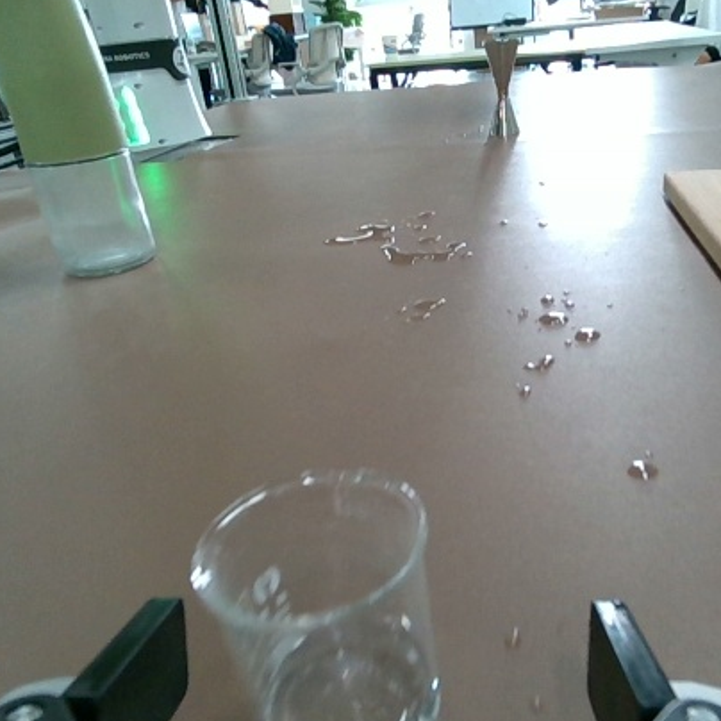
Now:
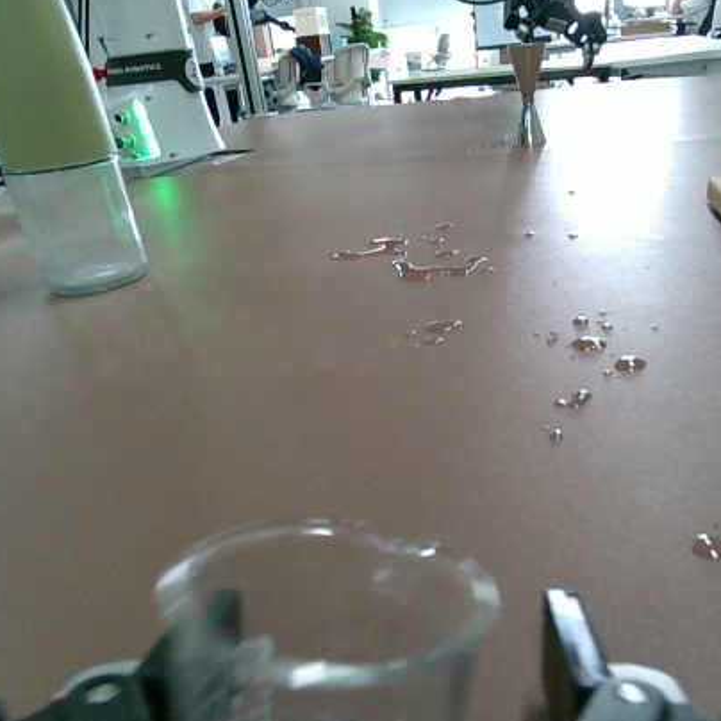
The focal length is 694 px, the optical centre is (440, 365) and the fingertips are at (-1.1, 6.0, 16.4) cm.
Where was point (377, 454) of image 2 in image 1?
[377, 411]
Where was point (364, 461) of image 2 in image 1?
[366, 417]
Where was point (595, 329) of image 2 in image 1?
[559, 306]
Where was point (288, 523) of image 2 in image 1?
[299, 476]
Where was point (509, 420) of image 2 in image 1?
[486, 380]
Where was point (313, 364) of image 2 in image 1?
[316, 338]
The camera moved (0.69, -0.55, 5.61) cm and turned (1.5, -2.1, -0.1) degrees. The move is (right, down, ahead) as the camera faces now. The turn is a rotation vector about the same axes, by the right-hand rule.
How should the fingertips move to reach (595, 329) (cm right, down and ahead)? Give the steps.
Match in image 1: (559, 306)
Lens distortion: small
Corrected for the turn = (559, 306) rotated by (-1.5, 2.1, 0.1) degrees = (585, 324)
Disparity in x = 585 - 595 = -10 px
Pixels from centre = 585 - 440 = 145 px
Depth = (focal length · move right - pixels from centre · move ahead) / disparity = (694 · 0.69 - 145 · 5.61) / (-10) = (478.86 - 813.45) / (-10) = -334.59 / (-10) = 33.5 cm
Right of the camera = (x - centre x) · depth / focal length = (595 - 440) · 33.5 / 694 = 7.5 cm
Down from the camera = (y - centre y) · depth / focal length = (329 - 365) · 33.5 / 694 = -1.7 cm
From the fingertips = (right, down, depth) - fingertips = (7.5, -1.7, 33.5) - (-1.1, 6.0, 16.4) = (8.6, -7.7, 17.1) cm
If I closed now, would that point be between the fingertips? no
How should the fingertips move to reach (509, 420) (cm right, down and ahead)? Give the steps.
Match in image 1: (486, 380)
Lens distortion: small
Corrected for the turn = (486, 380) rotated by (-1.5, 2.1, 0.1) degrees = (512, 398)
Disparity in y = 398 - 420 = -22 px
Pixels from centre = 398 - 365 = 33 px
Depth = (focal length · move down - pixels from centre · move ahead) / disparity = (694 · (-0.55) - 33 · 5.61) / (-22) = (-381.7 - 185.13) / (-22) = -566.83 / (-22) = 25.8 cm
Right of the camera = (x - centre x) · depth / focal length = (509 - 440) · 25.8 / 694 = 2.6 cm
Down from the camera = (y - centre y) · depth / focal length = (420 - 365) · 25.8 / 694 = 2.0 cm
From the fingertips = (right, down, depth) - fingertips = (2.6, 2.0, 25.8) - (-1.1, 6.0, 16.4) = (3.7, -4.0, 9.4) cm
If I closed now, would that point be between the fingertips? no
